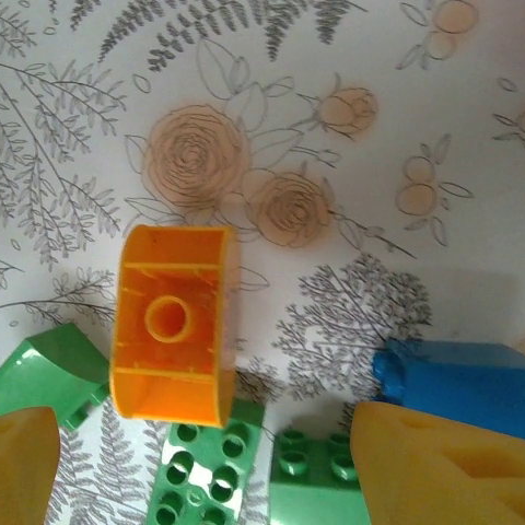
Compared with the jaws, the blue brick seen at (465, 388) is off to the right.
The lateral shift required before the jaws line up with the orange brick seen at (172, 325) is 9 millimeters to the left.
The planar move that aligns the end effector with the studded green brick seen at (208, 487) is 2 millimeters to the right and 60 millimeters down.
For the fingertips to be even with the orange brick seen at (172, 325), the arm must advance 38 millimeters.
